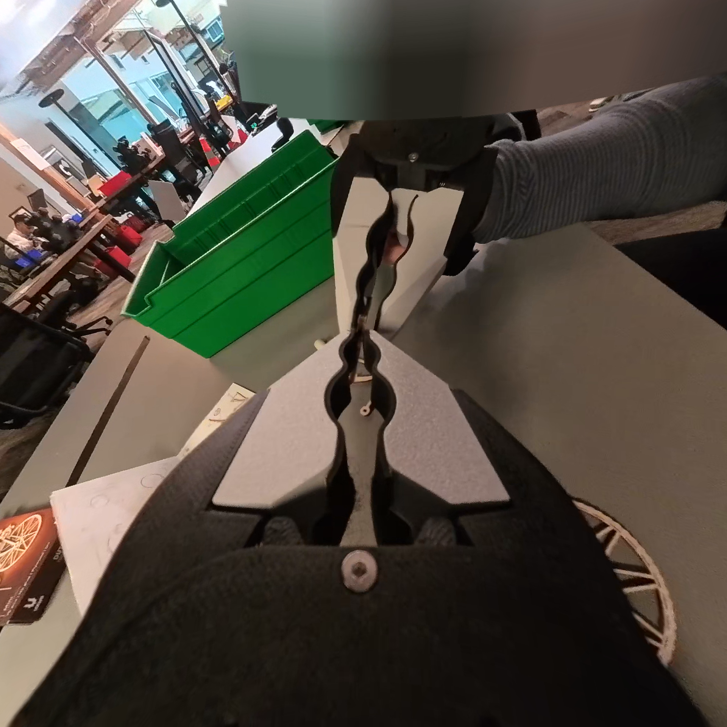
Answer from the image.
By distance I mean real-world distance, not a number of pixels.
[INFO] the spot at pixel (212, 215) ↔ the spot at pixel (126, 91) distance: 22.6ft
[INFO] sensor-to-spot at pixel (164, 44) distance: 4.5ft
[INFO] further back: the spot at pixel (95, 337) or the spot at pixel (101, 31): The spot at pixel (101, 31)
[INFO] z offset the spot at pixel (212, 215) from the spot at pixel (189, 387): 0.3ft
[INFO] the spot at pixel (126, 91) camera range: 15.7ft
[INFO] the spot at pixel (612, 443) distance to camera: 0.5ft
